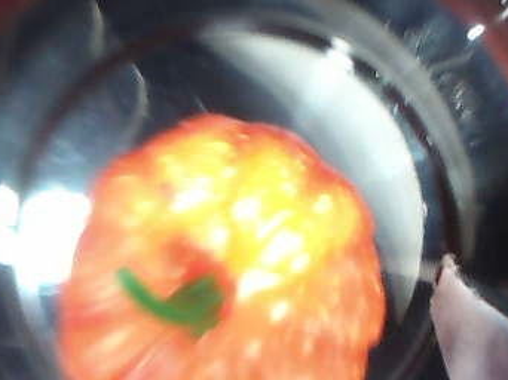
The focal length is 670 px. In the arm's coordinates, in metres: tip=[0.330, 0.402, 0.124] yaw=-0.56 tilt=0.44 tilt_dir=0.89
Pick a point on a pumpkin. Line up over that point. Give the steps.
Pumpkin: at (228, 290)
Going straight down, the gripper lands at: (200, 278)
Gap right in the image ≈ 0.006 m
Gap up in the image ≈ -0.002 m
Image right, in the arm's axes = (cos(yaw), sin(yaw)) = (cos(-0.56), sin(-0.56)) = (0.847, -0.531)
Image up, in the arm's axes = (-sin(yaw), cos(yaw)) = (0.531, 0.847)
Move = gap right × image right + gap up × image up = 0.006 × (0.847, -0.531) + (-0.002) × (0.531, 0.847) = (0.004, -0.005) m
Goal = tip + move = (0.330, 0.402) + (0.004, -0.005) = (0.334, 0.397) m
Length of the move = √(0.004² + (-0.005)²) = 0.006 m
Already lined up (within 0.02 m)? 0.006 < 0.02, so yes
